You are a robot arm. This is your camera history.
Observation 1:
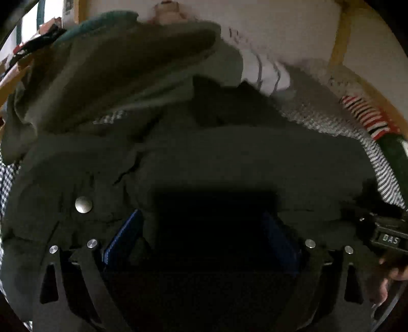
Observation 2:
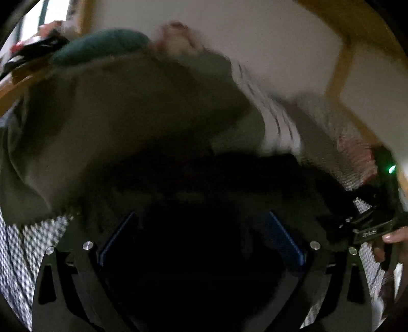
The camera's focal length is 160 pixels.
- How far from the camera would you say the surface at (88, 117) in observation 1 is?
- Depth: 17.7 cm.
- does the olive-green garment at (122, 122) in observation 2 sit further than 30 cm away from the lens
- No.
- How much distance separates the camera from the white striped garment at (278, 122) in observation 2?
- I'd estimate 40.9 cm.
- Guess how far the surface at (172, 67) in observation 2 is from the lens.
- Its depth is about 32.1 cm.
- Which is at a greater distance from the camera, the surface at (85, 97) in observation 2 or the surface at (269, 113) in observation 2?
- Looks like the surface at (269, 113) in observation 2.
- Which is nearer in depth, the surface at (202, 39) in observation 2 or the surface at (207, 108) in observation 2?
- I'd say the surface at (207, 108) in observation 2.
